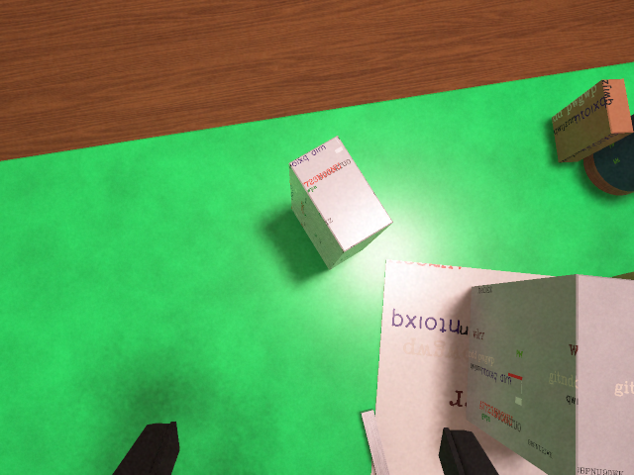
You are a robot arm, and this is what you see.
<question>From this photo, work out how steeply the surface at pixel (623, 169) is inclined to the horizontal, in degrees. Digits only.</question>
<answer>90</answer>
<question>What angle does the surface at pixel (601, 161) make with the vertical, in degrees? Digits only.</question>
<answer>0</answer>
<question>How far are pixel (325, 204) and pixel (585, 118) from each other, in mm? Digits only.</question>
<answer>267</answer>
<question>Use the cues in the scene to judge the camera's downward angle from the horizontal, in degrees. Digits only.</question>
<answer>81</answer>
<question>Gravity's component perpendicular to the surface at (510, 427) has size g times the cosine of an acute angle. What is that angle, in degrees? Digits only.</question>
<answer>90</answer>
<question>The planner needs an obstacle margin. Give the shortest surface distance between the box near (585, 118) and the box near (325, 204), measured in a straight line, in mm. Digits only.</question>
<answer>210</answer>
